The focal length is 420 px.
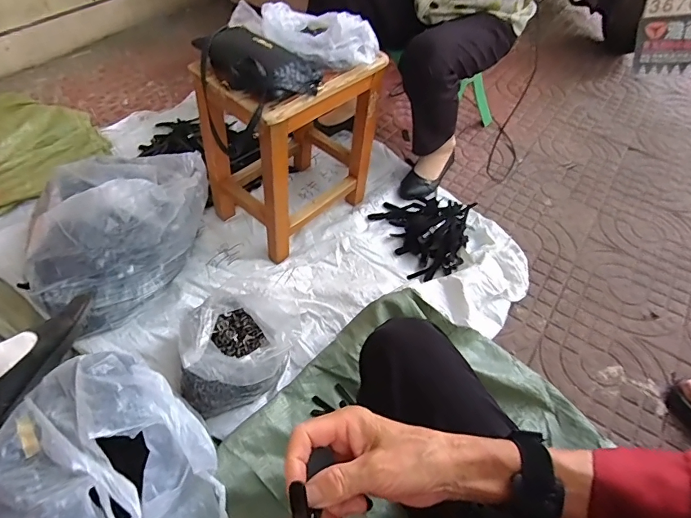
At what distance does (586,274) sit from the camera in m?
1.033

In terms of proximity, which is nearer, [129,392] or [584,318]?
[129,392]

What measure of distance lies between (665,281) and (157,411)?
1.125 m

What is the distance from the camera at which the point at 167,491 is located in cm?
55.3

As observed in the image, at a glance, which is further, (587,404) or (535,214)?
(535,214)

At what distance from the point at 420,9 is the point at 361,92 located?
12.99 inches

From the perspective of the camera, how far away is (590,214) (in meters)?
1.173

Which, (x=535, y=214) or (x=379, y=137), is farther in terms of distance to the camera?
(x=379, y=137)

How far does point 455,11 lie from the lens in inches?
38.99

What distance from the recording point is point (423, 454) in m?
0.283

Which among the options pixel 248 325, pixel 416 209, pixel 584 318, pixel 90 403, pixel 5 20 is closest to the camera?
pixel 90 403

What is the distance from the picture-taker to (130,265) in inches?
30.29

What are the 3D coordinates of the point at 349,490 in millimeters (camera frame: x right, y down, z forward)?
(2, 147, 267)

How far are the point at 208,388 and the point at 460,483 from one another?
511 millimetres

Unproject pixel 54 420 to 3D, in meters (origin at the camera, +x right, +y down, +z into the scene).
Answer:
(-0.407, 0.227, 0.562)

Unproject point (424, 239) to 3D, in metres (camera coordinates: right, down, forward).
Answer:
(0.181, -0.045, 0.993)

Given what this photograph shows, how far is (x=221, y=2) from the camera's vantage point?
1723 mm

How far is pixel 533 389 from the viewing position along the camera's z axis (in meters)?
0.767

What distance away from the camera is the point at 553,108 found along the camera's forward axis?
1.472 m

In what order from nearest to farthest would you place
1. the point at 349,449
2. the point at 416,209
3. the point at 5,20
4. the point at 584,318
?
the point at 349,449 → the point at 584,318 → the point at 416,209 → the point at 5,20

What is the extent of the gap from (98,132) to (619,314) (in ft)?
4.493

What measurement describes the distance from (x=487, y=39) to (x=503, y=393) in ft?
2.414

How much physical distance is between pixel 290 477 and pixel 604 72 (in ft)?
6.463
